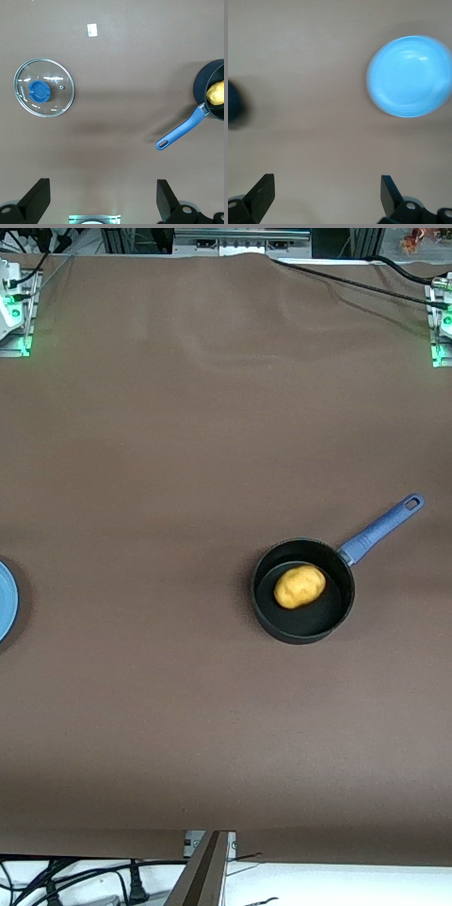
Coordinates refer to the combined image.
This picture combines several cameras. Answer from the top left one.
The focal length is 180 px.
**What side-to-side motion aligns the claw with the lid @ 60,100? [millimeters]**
Left by 154 millimeters

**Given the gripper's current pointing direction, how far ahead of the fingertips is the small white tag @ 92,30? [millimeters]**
Approx. 342 millimeters

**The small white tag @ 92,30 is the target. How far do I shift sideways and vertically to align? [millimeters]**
Left by 52 millimeters, up by 257 millimeters

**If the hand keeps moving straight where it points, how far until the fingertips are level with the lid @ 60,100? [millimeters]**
Approx. 376 millimeters

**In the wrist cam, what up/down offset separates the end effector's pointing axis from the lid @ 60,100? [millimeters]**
Up by 68 millimeters

